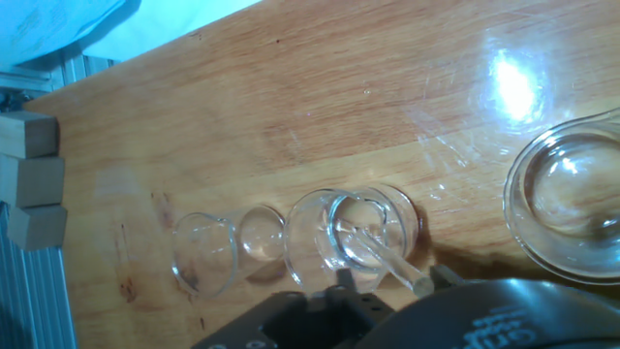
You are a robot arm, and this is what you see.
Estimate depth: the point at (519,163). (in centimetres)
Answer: 33.6 cm
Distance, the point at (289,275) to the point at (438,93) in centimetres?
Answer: 22.3 cm
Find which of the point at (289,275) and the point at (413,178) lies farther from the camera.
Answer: The point at (289,275)
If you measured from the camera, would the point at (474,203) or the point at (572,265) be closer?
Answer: The point at (572,265)
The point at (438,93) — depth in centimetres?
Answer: 36.0 cm
